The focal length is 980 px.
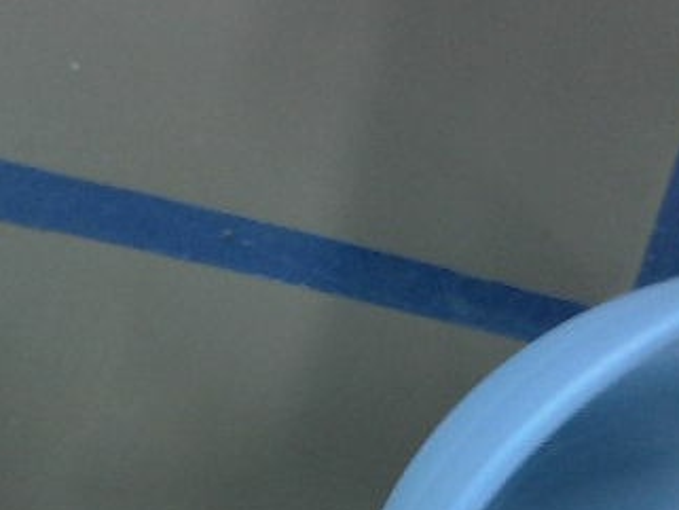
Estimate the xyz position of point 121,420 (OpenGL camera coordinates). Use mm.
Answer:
(-43, -32, -188)

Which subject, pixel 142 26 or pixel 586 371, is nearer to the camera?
pixel 586 371

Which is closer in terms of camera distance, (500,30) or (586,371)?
(586,371)

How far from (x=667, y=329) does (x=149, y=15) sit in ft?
0.339

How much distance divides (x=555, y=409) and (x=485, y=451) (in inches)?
0.44

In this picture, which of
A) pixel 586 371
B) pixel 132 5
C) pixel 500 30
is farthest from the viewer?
pixel 500 30

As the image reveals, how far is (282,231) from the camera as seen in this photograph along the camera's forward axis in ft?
0.629

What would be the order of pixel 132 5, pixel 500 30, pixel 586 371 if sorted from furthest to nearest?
1. pixel 500 30
2. pixel 132 5
3. pixel 586 371

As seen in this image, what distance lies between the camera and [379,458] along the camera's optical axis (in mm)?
204

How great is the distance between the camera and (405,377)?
8.00 inches

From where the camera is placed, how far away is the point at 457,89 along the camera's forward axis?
0.650 ft

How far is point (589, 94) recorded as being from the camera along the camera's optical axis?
0.206 meters

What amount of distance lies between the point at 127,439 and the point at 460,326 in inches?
2.82

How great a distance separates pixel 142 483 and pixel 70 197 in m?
0.058

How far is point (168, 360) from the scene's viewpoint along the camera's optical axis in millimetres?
189

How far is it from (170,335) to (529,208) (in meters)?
0.077

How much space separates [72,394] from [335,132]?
0.235 ft

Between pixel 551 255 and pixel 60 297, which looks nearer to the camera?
pixel 60 297

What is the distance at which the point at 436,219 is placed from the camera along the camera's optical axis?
0.658 feet

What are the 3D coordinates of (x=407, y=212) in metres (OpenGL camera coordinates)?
(0.013, 0.008, -0.199)

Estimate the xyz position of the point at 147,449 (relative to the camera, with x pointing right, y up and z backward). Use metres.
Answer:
(-0.038, -0.039, -0.190)

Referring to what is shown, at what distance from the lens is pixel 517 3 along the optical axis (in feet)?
0.653

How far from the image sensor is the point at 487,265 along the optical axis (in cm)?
20.5
